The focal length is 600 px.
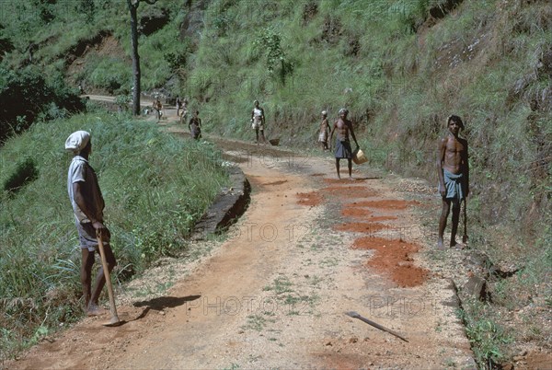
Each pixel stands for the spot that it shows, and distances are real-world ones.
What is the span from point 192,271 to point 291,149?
13.0 metres

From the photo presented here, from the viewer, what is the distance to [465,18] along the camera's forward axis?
1518 cm

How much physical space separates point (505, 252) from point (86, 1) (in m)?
53.4

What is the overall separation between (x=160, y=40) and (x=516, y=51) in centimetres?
3558

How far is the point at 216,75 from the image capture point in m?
28.4

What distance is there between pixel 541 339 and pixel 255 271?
323 centimetres

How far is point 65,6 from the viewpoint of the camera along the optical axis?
57.2 meters

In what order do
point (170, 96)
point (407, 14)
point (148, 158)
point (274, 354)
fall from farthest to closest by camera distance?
point (170, 96)
point (407, 14)
point (148, 158)
point (274, 354)

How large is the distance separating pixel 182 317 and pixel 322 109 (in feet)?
47.6

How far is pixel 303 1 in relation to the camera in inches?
1008

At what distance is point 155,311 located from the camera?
19.9 feet

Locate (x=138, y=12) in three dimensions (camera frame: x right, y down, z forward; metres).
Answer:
(-10.89, -13.65, 47.72)

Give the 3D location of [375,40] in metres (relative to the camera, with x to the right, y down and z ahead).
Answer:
(3.27, -4.72, 19.78)

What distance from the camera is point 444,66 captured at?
1497cm

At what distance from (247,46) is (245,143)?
253 inches

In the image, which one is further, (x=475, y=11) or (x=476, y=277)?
(x=475, y=11)

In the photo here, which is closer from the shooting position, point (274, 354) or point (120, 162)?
point (274, 354)

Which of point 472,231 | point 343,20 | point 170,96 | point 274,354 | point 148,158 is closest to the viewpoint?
point 274,354

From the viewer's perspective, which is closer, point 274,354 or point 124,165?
point 274,354

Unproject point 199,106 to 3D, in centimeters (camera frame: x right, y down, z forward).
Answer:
(-368, -377, 2891)

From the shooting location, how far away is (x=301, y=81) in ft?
73.4

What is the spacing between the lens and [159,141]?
14.3 meters

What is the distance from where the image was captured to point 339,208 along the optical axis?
10.5 meters
